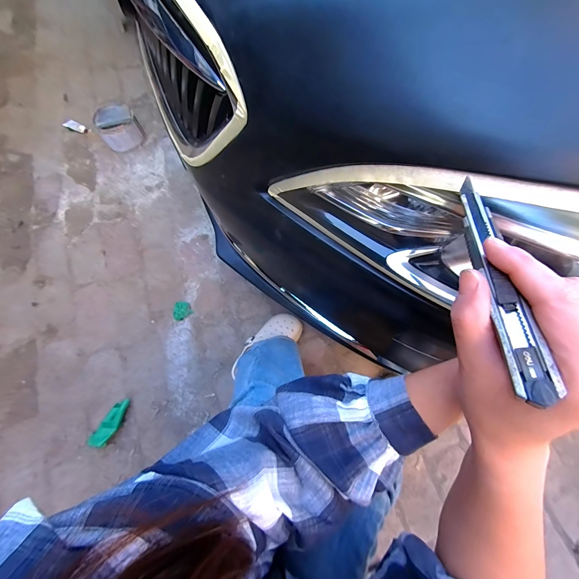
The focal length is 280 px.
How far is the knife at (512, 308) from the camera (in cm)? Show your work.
Edges: (460, 189), (548, 408)
Physical size across the line of sight ≈ 14.1 cm
Size in the image = √((548 − 460)² + (408 − 189)²) = 236 px
Distance = focal length × physical size / size in the image = 280 × 14.1 / 236 = 16.7 cm
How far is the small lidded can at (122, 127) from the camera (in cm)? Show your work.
Edges: (105, 105), (132, 150)
Physical size across the line of sight ≈ 20.2 cm
Size in the image = √((132 − 105)² + (150 − 105)²) = 52 px
Distance = focal length × physical size / size in the image = 280 × 20.2 / 52 = 108.8 cm
